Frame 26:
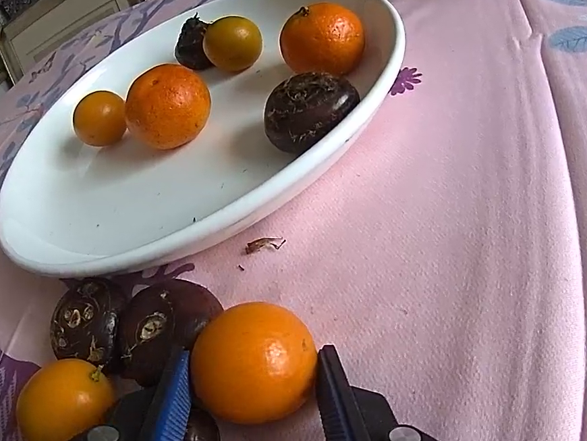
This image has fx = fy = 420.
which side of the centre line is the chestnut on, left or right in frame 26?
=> left
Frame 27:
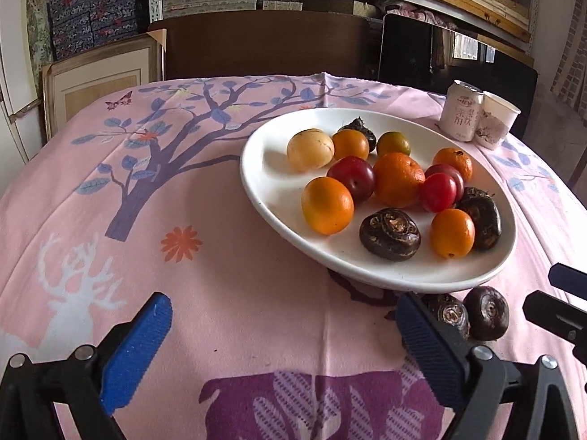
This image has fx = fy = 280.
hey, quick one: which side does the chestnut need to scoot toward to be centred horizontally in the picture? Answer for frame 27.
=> left
